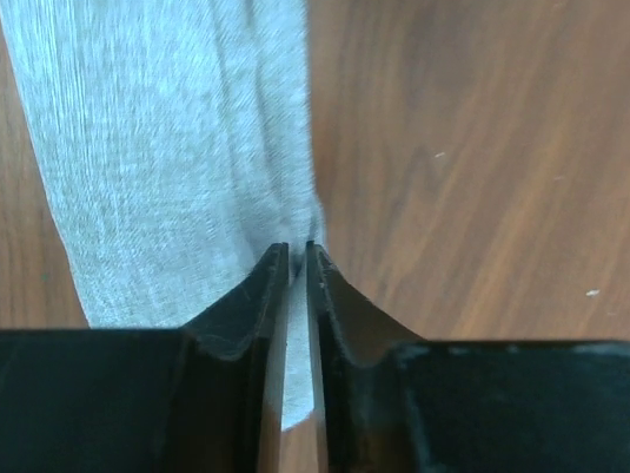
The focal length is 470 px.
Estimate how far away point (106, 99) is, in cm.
15.4
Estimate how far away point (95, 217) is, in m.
0.169
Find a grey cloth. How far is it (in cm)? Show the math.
Pixel: (153, 21)
Opposite edges: (27, 120), (306, 100)
Size in the image = √((306 − 27)² + (120 − 100)²) = 280 px
Actual size ≈ 9.5 cm
Distance from the camera = focal length × actual size / size in the image = 470 × 9.5 / 280 = 15.9 cm
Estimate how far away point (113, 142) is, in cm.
16.0
